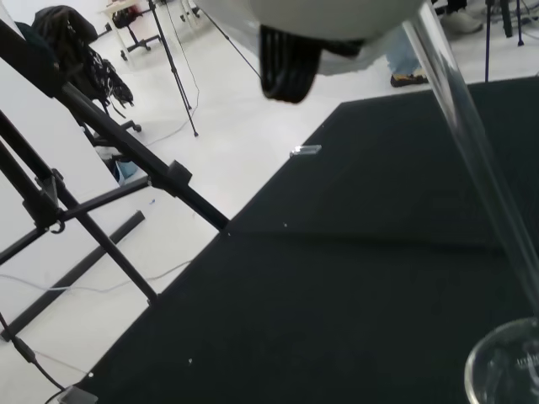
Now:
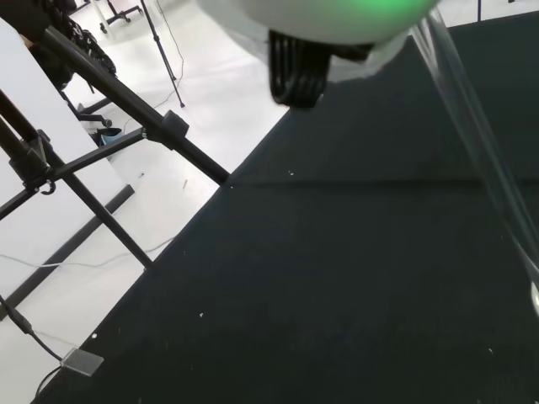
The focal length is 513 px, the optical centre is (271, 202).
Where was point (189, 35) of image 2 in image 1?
[206, 66]
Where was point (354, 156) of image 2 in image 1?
[344, 211]
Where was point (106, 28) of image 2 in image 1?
[126, 55]
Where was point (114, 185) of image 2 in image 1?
[124, 212]
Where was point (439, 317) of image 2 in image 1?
[406, 377]
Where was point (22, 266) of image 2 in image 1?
[31, 288]
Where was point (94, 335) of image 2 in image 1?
[91, 374]
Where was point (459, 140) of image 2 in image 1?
[441, 202]
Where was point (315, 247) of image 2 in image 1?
[301, 299]
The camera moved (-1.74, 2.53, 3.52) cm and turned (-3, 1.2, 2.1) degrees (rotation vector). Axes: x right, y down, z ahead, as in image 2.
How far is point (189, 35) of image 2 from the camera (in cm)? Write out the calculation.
Same point in image 1: (206, 66)
Lens distortion: small
With the camera's turn undone = (206, 66) rotated by (3, -1.2, -2.1) degrees = (188, 39)
Parallax in y = 39 − 35 = 4 px, too small to triangulate
Depth by eye ≈ 459.9 cm
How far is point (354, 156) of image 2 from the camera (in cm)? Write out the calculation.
Same point in image 1: (344, 211)
Lens distortion: small
With the camera's turn undone = (344, 211) rotated by (3, -1.2, -2.1) degrees = (333, 182)
Parallax in y = 182 − 156 = 26 px
Pixels from centre = 182 − 202 = -20 px
Depth = (focal length × move down − pixels from centre × move ahead) / parallax = (513 × 2.53 − (-20) × 3.52) / 26 = (1297.89 − (-70.4)) / 26 = 1368.29 / 26 = 52.6 cm
